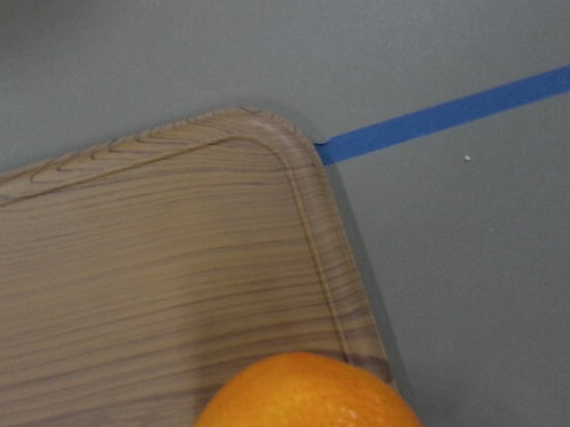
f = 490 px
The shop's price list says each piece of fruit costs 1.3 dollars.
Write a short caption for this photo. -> An orange sits by the edge of a wood-grain tray on a grey surface.
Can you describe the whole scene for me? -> A brown wood-grain tray with a rounded corner lies on a plain grey surface, and an orange is partly in view at the bottom. A strip of blue tape runs from near the tray's corner to the right edge of the photo.
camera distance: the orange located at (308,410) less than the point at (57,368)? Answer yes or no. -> yes
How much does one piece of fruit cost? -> One piece of fruit costs 1.3 dollars.
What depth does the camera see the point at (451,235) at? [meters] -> 0.182 metres
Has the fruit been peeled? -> No, it's unpeeled
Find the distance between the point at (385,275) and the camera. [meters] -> 0.178 metres
